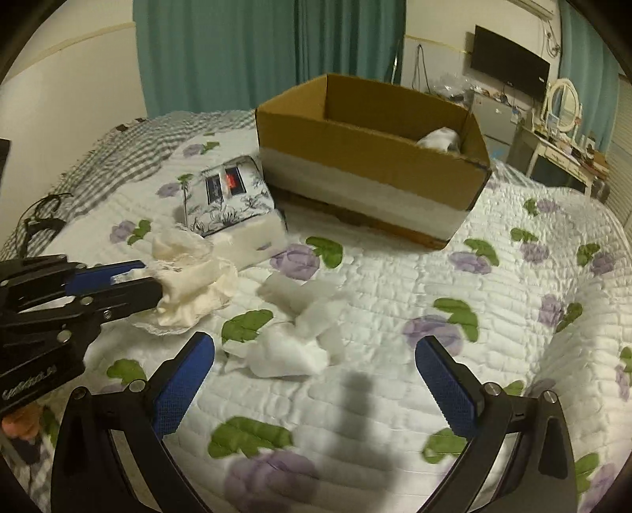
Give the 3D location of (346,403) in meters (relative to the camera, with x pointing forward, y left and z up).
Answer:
(0.125, -0.018, -0.081)

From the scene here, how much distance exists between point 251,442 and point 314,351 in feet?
0.216

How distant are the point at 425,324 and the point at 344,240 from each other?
11.2 centimetres

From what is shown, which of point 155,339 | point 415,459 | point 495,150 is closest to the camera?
point 415,459

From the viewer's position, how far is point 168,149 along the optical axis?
373 mm

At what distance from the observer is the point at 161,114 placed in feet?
2.532

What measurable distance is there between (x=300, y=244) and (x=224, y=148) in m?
0.257

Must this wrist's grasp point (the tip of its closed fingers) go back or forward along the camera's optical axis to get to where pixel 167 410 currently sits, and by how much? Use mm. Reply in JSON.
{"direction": "back", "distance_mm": 69}

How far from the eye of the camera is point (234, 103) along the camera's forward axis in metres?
1.190

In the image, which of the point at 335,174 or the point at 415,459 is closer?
the point at 415,459

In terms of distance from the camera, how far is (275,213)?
190mm

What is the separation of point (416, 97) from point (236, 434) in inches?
15.74

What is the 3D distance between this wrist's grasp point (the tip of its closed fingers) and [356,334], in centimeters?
5.1

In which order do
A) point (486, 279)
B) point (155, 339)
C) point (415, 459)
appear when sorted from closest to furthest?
1. point (415, 459)
2. point (155, 339)
3. point (486, 279)

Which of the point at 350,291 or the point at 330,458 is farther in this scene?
the point at 350,291

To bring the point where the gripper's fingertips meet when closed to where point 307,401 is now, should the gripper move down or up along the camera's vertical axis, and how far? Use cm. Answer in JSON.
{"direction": "down", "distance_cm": 4.1}

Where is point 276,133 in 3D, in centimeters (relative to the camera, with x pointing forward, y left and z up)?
(19.6, 3.6, 11.8)

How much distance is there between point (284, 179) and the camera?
237mm

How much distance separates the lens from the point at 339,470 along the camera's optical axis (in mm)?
92

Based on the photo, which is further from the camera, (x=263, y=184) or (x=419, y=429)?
(x=263, y=184)

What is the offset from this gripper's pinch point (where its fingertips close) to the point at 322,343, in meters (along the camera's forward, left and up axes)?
(0.015, -0.003, -0.012)

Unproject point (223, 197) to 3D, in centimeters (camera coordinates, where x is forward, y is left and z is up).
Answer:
(19.2, 7.8, 5.7)

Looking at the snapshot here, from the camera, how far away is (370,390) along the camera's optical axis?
0.132 m

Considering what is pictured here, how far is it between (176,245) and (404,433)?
7.18 inches

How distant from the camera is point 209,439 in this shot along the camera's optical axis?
0.349 feet

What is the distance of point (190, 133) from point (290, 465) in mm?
578

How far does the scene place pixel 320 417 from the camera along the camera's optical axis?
0.378ft
